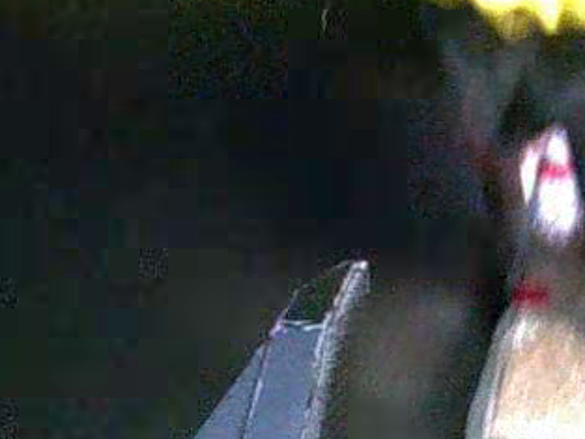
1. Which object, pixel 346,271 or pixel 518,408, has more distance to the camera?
pixel 518,408
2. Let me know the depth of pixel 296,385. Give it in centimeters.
~8.3 cm
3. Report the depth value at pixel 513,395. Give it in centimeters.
~50.6 cm
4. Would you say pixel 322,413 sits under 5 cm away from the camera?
no
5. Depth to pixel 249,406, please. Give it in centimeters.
~8.2 cm
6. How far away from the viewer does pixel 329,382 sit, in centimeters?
~8.6 cm
